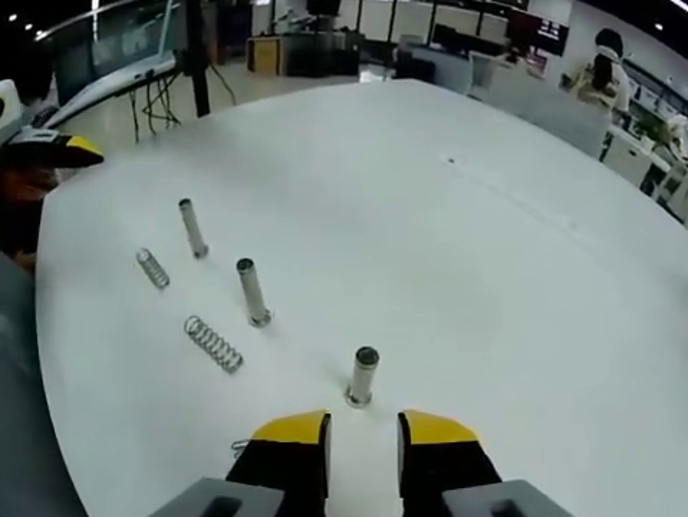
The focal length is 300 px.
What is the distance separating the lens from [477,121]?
674mm

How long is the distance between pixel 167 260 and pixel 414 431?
267 mm

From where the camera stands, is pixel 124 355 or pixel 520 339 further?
pixel 520 339

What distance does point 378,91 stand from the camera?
2.585ft

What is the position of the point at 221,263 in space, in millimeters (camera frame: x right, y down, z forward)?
(-110, 3, 261)

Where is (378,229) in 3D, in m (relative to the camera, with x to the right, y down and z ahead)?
(0.035, -0.030, 0.307)

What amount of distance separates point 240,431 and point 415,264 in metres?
0.20

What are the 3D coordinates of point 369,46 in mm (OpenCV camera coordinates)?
(406, -3658, 4325)

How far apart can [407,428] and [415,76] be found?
489.9 centimetres

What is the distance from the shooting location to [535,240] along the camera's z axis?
31.6cm

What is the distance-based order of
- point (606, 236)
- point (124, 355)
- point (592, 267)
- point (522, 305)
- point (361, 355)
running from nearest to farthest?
point (361, 355) → point (124, 355) → point (522, 305) → point (592, 267) → point (606, 236)

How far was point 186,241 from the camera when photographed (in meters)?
0.28

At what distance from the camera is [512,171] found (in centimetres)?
46.1

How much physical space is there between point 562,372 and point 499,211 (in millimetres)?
225

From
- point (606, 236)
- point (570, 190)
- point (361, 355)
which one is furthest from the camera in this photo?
point (570, 190)

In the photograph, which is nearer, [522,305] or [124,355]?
[124,355]

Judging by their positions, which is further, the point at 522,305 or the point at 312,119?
the point at 312,119

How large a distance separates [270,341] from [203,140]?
437 millimetres

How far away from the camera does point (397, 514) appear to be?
0.12 metres

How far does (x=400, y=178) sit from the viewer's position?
1.278 feet

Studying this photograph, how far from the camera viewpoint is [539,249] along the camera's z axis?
1.002 feet

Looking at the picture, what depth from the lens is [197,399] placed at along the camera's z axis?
6.66 inches

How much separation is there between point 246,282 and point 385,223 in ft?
0.56
